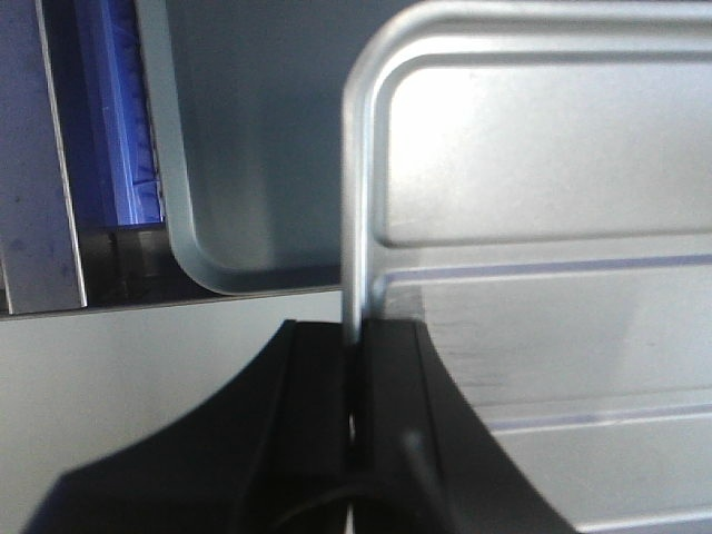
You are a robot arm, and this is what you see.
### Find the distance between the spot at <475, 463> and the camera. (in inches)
2.7

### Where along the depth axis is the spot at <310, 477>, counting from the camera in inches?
2.8

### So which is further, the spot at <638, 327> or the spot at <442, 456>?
spot at <638, 327>

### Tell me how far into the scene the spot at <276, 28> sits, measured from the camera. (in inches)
10.4

